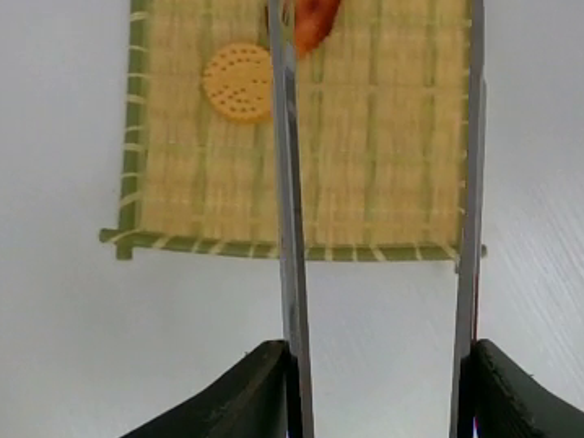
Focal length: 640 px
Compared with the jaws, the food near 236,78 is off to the left.
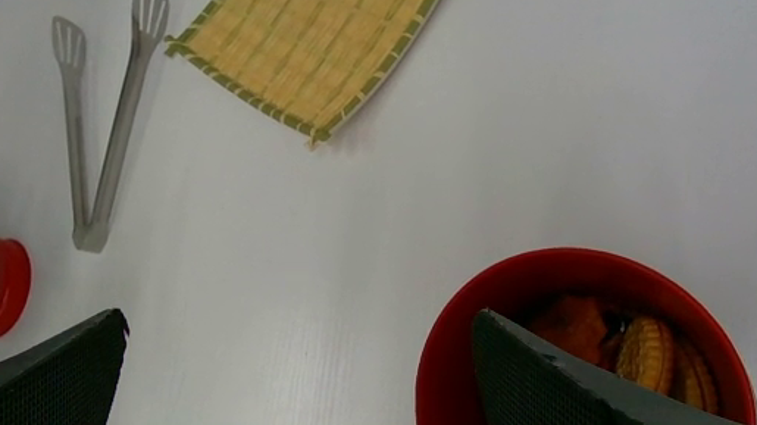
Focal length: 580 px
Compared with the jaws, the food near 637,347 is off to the right.
